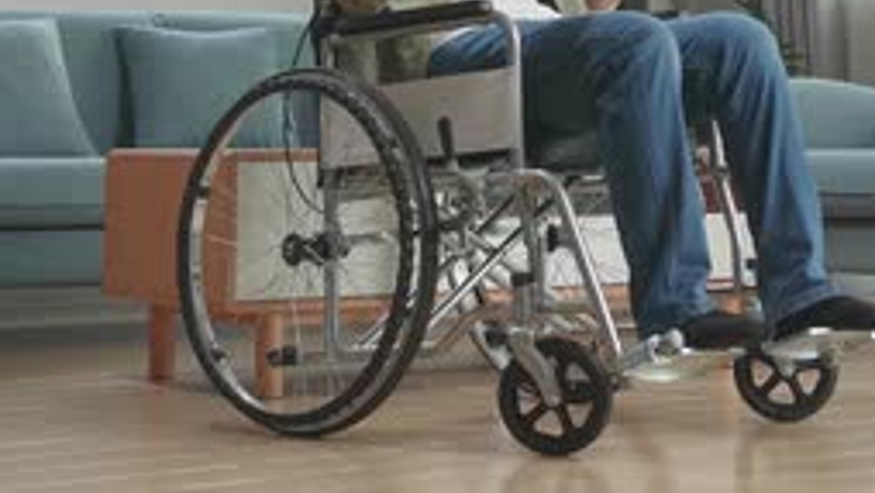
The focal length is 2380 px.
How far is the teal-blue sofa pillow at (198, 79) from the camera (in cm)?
526.2
